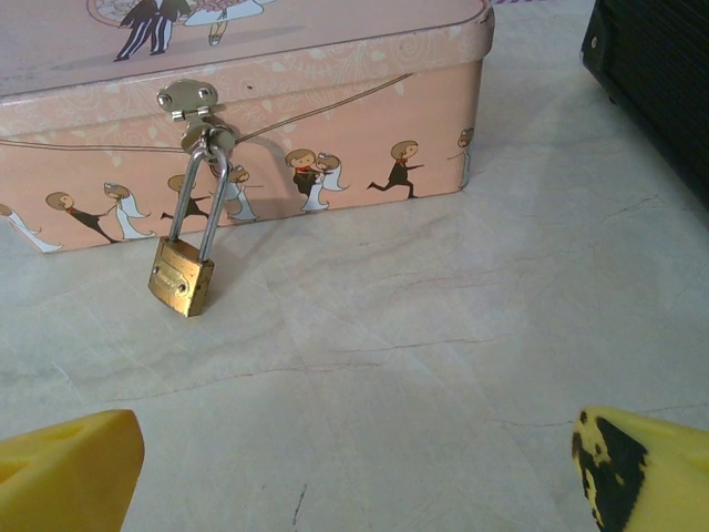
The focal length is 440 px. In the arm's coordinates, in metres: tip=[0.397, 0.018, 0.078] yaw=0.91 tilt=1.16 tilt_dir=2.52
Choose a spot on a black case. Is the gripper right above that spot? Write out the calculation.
Black case: pixel (654, 78)
Going straight down, the gripper lands at: (373, 502)
Error right in the picture ~ 0.147 m
Error up in the picture ~ 0.175 m
Picture right, in the arm's axes = (cos(yaw), sin(yaw)) = (cos(0.91), sin(0.91)) = (0.614, 0.790)
Picture up, in the arm's axes = (-sin(yaw), cos(yaw)) = (-0.790, 0.614)
Move = error right * picture right + error up * picture up = 0.147 * (0.614, 0.790) + 0.175 * (-0.790, 0.614) = (-0.048, 0.224) m
New position = tip + move = (0.397, 0.018) + (-0.048, 0.224) = (0.349, 0.242) m
Length of the move = sqrt((-0.048)**2 + 0.224**2) = 0.229 m
Lined up (within 0.02 m)? 0.229 >= 0.02, so no
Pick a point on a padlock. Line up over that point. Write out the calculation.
Padlock: pixel (180, 278)
Going straight down, the gripper lands at: (373, 502)
Error right in the picture ~ -0.079 m
Error up in the picture ~ 0.084 m
Picture right, in the arm's axes = (cos(yaw), sin(yaw)) = (cos(0.91), sin(0.91)) = (0.614, 0.790)
Picture up, in the arm's axes = (-sin(yaw), cos(yaw)) = (-0.790, 0.614)
Move = error right * picture right + error up * picture up = -0.079 * (0.614, 0.790) + 0.084 * (-0.790, 0.614) = (-0.115, -0.011) m
New position = tip + move = (0.397, 0.018) + (-0.115, -0.011) = (0.282, 0.007) m
Length of the move = sqrt((-0.115)**2 + (-0.011)**2) = 0.116 m
Lined up to begin with (within 0.02 m)? 0.116 >= 0.02, so no
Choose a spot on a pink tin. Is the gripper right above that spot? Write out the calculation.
Pink tin: pixel (334, 123)
Going straight down, the gripper lands at: (373, 502)
Error right in the picture ~ -0.008 m
Error up in the picture ~ 0.133 m
Picture right, in the arm's axes = (cos(yaw), sin(yaw)) = (cos(0.91), sin(0.91)) = (0.614, 0.790)
Picture up, in the arm's axes = (-sin(yaw), cos(yaw)) = (-0.790, 0.614)
Move = error right * picture right + error up * picture up = -0.008 * (0.614, 0.790) + 0.133 * (-0.790, 0.614) = (-0.110, 0.075) m
New position = tip + move = (0.397, 0.018) + (-0.110, 0.075) = (0.287, 0.093) m
Length of the move = sqrt((-0.110)**2 + 0.075**2) = 0.133 m
Lined up (within 0.02 m)? 0.133 >= 0.02, so no
